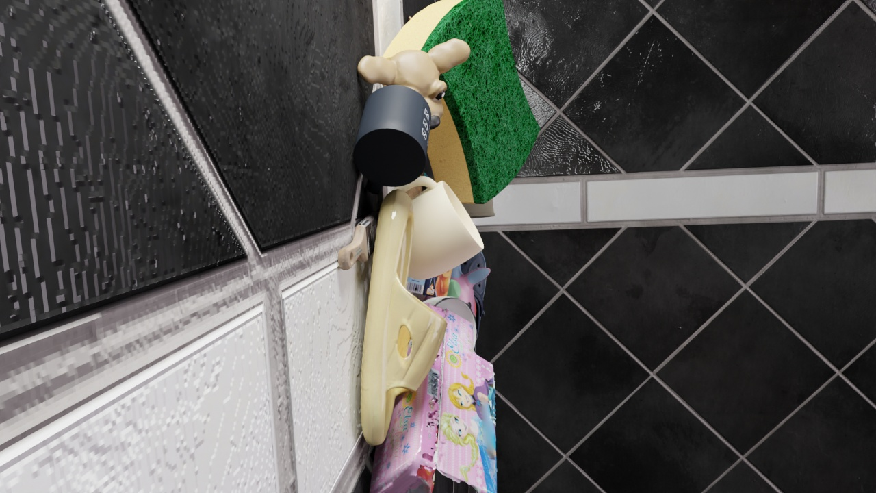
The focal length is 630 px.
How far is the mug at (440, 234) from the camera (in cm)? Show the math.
Edges: (411, 182), (451, 270)
True span: about 11.4 cm
Span in pixels = sqrt((451 - 411)^2 + (270 - 182)^2) = 97 px
Depth = focal length * true span / span in pixels = 630 * 11.4 / 97 = 74.0 cm
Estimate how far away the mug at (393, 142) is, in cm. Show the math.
Edges: (392, 85), (392, 187)
True span: about 10.5 cm
Span in pixels = 187 - 85 = 102 px
Depth = focal length * true span / span in pixels = 630 * 10.5 / 102 = 64.9 cm
